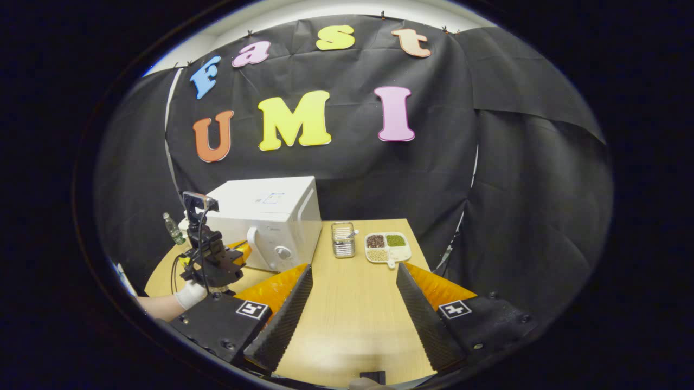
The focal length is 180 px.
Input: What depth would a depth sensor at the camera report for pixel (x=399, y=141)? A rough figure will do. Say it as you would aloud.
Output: Seventy-two centimetres
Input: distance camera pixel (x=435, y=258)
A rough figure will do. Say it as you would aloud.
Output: One hundred twelve centimetres
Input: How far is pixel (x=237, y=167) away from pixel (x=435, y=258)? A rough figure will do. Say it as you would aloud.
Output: One hundred forty-seven centimetres
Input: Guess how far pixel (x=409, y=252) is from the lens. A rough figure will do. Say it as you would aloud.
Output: Fifty-seven centimetres
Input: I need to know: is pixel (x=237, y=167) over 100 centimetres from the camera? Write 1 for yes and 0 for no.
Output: 0
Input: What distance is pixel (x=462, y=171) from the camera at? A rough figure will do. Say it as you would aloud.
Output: Seventy-six centimetres
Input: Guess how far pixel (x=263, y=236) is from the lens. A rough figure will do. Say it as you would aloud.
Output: Forty-one centimetres
